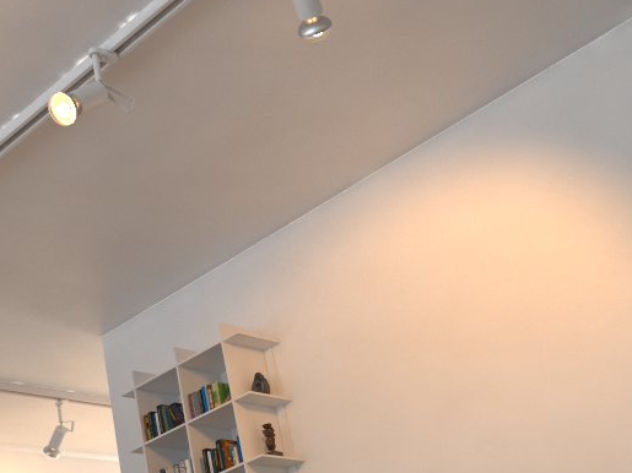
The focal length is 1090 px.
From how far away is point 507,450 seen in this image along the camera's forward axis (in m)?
3.28

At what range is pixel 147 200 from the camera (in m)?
3.69

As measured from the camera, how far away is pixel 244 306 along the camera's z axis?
4115mm

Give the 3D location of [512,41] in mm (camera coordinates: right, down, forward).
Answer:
(582, -579, 3334)

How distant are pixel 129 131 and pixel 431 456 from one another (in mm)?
1391

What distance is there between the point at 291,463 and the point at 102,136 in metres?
1.32

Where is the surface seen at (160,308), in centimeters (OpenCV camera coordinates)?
(-64, 29, 442)

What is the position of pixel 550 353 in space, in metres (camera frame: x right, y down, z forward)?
(0.70, 0.35, 3.27)

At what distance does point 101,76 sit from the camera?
285 cm

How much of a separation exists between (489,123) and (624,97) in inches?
17.8

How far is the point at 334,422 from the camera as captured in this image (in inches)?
146

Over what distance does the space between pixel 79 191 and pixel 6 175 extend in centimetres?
26

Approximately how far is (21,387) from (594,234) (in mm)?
2810

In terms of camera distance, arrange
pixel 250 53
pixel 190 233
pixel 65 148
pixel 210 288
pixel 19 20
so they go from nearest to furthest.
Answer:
pixel 19 20 < pixel 250 53 < pixel 65 148 < pixel 190 233 < pixel 210 288

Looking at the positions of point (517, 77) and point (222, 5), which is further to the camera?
point (517, 77)

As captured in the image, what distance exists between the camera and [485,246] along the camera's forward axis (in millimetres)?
3500

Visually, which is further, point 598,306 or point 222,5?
point 598,306

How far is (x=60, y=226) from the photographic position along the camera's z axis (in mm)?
3717

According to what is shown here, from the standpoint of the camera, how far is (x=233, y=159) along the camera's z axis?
3.58 metres

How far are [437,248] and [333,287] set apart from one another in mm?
440

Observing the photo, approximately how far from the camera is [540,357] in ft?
10.8

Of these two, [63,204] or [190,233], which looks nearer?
[63,204]

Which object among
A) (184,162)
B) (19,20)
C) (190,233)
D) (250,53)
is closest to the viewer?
(19,20)
